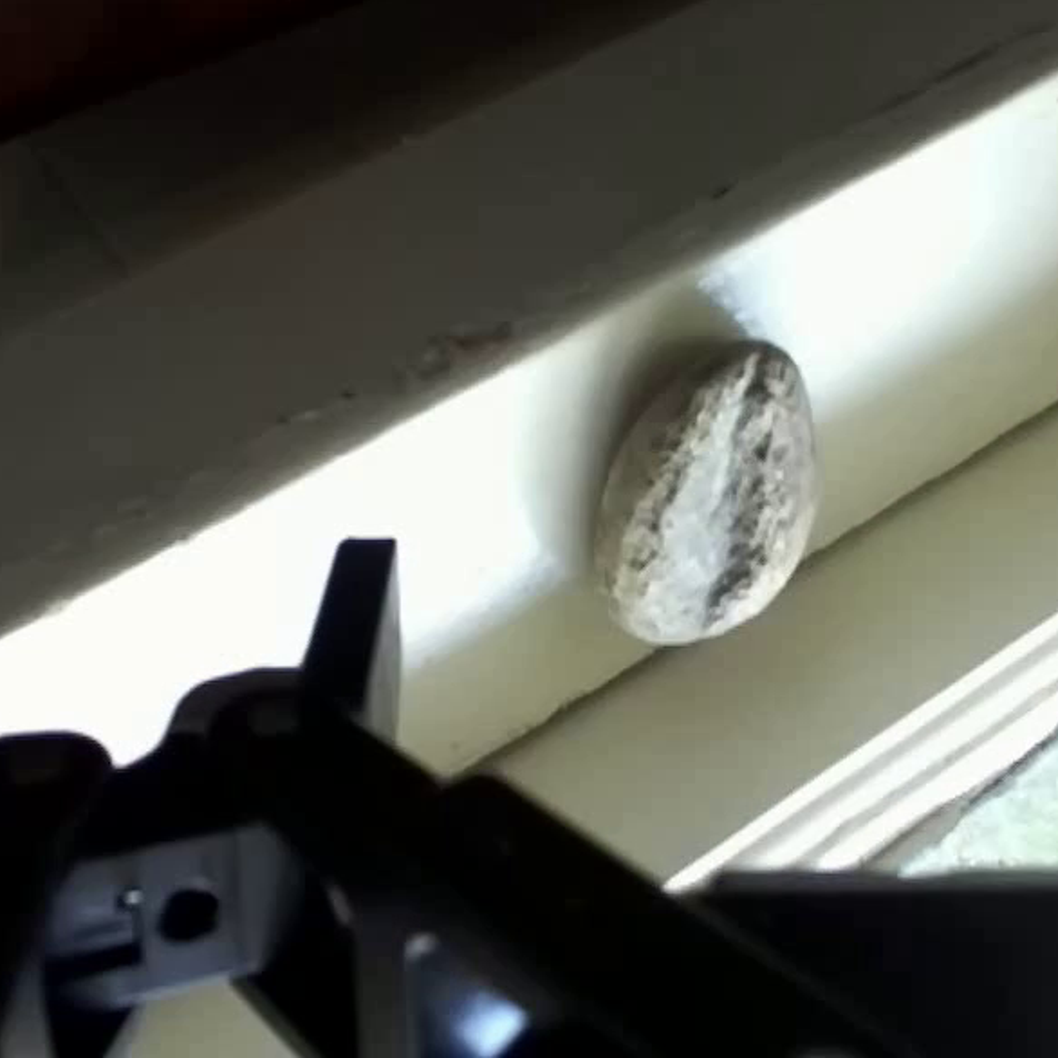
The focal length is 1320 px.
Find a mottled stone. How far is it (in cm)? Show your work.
Location: (712, 486)
Edge pixels: (669, 643), (754, 343)
Size in the image = sqrt((754 - 669)**2 + (643 - 343)**2) = 312 px
Real size ~ 5.7 cm
Distance = focal length * real size / size in the image = 1320 * 5.7 / 312 = 24.1 cm
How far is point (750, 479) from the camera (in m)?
0.229
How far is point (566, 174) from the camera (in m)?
0.312
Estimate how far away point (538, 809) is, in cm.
9.5
